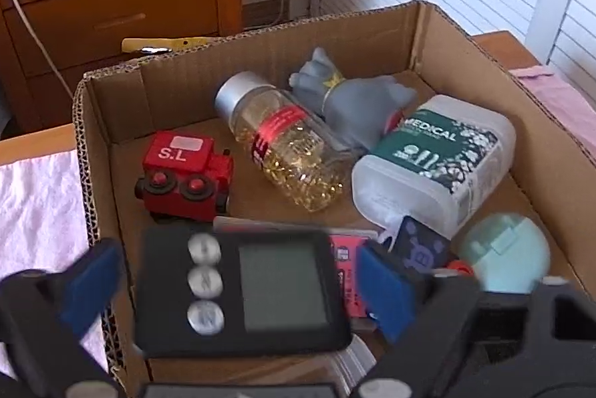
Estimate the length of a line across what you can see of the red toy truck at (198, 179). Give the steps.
True size ≈ 4.9 cm
Edges: (144, 171), (229, 185)
Apparent size = √((229 − 144)² + (185 − 171)²) = 86 px
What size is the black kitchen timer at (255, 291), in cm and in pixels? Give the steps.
True size ≈ 5.9 cm
Edges: (136, 291), (341, 291)
Apparent size = 341 − 136 = 205 px
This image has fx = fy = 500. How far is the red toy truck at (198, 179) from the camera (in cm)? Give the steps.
Distance from the camera = focal length × true size ÷ apparent size = 500 × 4.9 ÷ 86 = 28.5 cm
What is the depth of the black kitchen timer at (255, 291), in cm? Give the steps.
Distance from the camera = focal length × true size ÷ apparent size = 500 × 5.9 ÷ 205 = 14.4 cm
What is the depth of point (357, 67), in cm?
36.3
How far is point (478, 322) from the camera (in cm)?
8.0
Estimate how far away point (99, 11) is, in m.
0.821
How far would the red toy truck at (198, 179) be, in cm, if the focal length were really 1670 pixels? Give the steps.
Distance from the camera = focal length × true size ÷ apparent size = 1670 × 4.9 ÷ 86 = 95.2 cm
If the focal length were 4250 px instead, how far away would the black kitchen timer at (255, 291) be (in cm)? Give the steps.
Distance from the camera = focal length × true size ÷ apparent size = 4250 × 5.9 ÷ 205 = 122.3 cm
